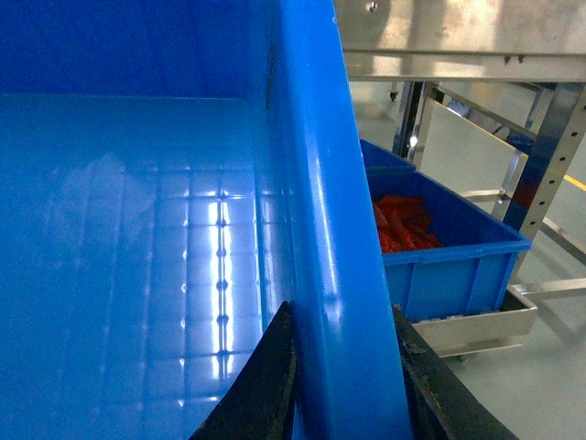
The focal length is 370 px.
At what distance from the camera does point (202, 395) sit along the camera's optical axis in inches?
7.97

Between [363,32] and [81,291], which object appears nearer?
[81,291]

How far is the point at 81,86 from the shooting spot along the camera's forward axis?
0.238m

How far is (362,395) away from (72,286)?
210mm

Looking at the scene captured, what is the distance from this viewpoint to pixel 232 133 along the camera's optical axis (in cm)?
23.8

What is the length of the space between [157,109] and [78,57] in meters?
0.052

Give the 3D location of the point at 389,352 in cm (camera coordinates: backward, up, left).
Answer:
(-6.9, -2.3, -1.7)

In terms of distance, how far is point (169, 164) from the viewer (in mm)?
255

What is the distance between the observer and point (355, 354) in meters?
0.068

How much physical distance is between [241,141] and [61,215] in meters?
0.123

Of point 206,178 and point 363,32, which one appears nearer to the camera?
point 206,178

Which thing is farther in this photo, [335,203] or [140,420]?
[140,420]

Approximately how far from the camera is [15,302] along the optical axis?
0.199 metres

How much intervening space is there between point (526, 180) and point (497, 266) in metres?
0.215

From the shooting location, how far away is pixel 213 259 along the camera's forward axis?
9.24 inches

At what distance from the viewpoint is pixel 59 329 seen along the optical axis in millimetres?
209

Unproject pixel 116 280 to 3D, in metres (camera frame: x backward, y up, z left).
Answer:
(-0.222, -0.033, 0.110)

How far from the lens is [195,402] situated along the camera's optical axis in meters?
0.200

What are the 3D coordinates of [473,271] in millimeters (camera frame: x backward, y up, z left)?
(-725, -89, -346)

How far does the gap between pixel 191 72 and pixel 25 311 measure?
0.175 m

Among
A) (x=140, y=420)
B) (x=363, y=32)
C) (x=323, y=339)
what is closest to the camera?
(x=323, y=339)

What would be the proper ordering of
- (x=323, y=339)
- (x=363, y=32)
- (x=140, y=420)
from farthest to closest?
(x=363, y=32) → (x=140, y=420) → (x=323, y=339)

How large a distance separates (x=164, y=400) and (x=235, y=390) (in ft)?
0.548
